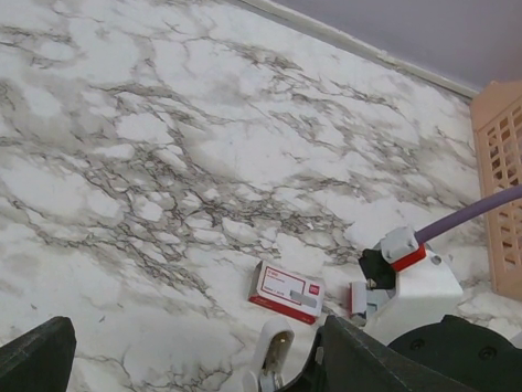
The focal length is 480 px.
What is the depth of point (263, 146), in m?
0.538
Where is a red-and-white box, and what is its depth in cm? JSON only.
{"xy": [289, 294], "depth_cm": 45.1}
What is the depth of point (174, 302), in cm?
42.8
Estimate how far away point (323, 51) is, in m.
0.642
